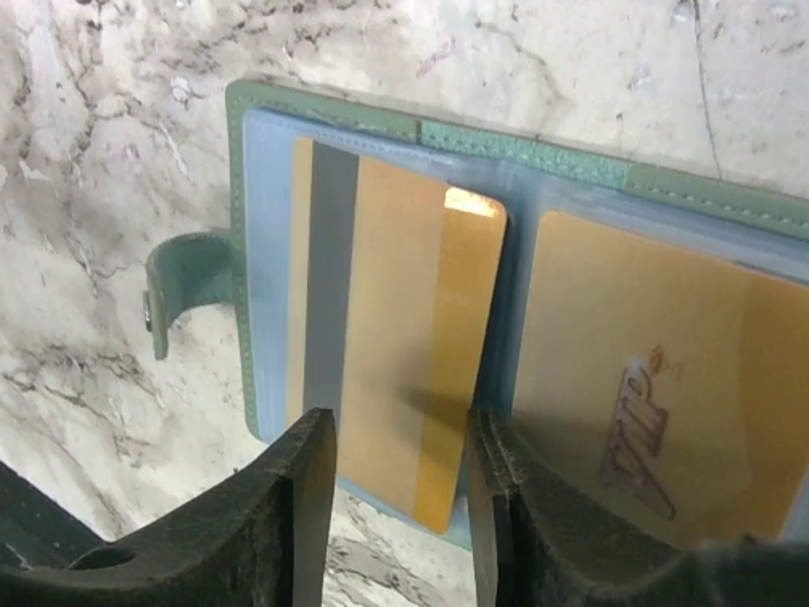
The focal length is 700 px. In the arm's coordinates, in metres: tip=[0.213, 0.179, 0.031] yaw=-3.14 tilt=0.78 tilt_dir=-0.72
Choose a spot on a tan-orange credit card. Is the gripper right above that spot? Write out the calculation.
Tan-orange credit card: pixel (687, 355)
Going straight down, the gripper lands at: (430, 403)
Error right in the picture ≈ 0.053 m
Error up in the picture ≈ 0.025 m
Picture right, in the arm's axes = (cos(yaw), sin(yaw)) = (cos(-3.14), sin(-3.14)) = (-1.000, -0.002)
Picture up, in the arm's axes = (-sin(yaw), cos(yaw)) = (0.002, -1.000)
Move = error right · picture right + error up · picture up = 0.053 · (-1.000, -0.002) + 0.025 · (0.002, -1.000) = (-0.053, -0.025) m
Target = tip + move = (0.213, 0.179) + (-0.053, -0.025) = (0.160, 0.154) m
Distance to move = √((-0.053)² + (-0.025)²) = 0.059 m
Lined up (within 0.02 m)? 0.059 ≥ 0.02, so no
